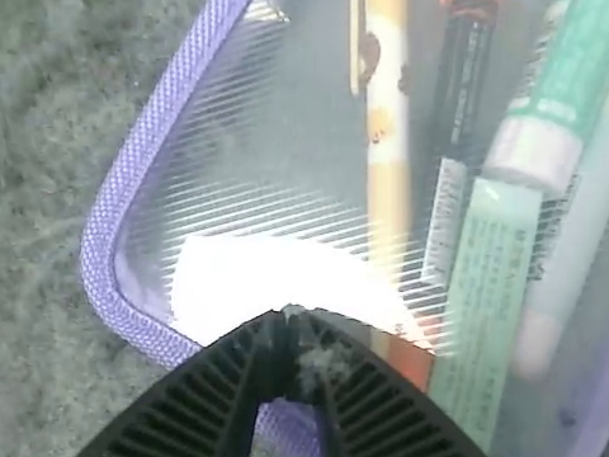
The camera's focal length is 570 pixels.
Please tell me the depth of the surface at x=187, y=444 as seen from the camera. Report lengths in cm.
Roughly 9.0cm.
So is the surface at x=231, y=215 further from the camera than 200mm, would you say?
No.
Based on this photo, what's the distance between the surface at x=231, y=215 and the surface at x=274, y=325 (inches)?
Roughly 1.6in.
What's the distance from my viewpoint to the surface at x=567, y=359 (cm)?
Roughly 13.3cm.
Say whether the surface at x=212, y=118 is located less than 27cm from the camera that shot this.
Yes.
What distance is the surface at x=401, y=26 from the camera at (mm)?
Roughly 151mm.
